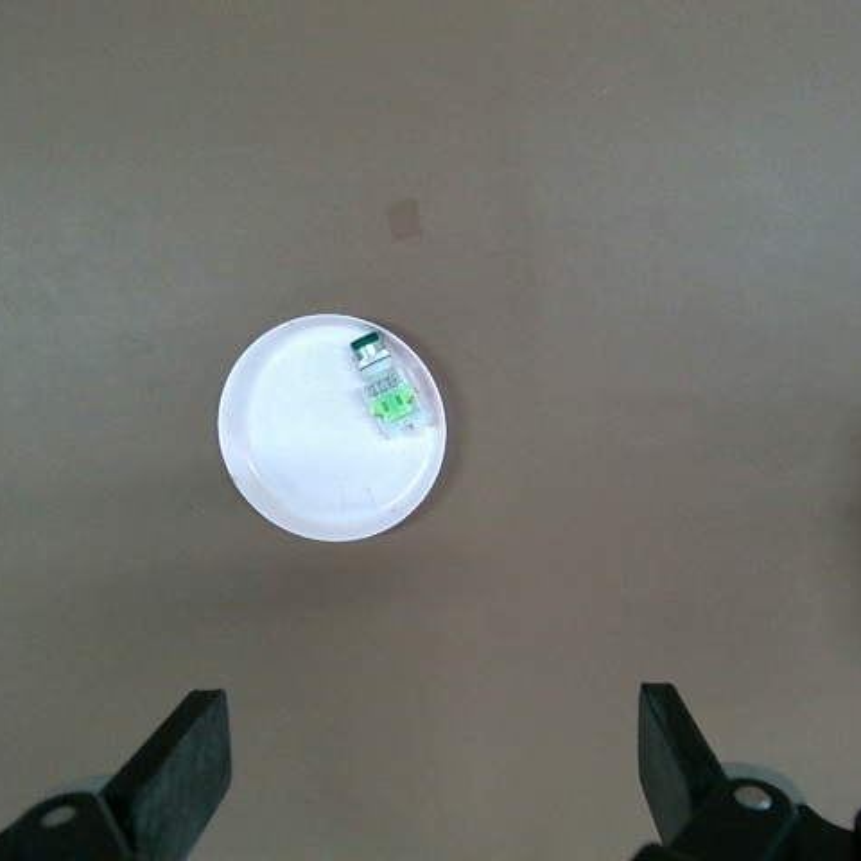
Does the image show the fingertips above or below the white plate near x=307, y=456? below
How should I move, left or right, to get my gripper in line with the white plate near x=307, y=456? left
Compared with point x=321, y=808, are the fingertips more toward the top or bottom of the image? top
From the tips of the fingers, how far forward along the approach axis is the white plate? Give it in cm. 41.6 cm
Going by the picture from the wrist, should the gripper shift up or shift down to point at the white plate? up
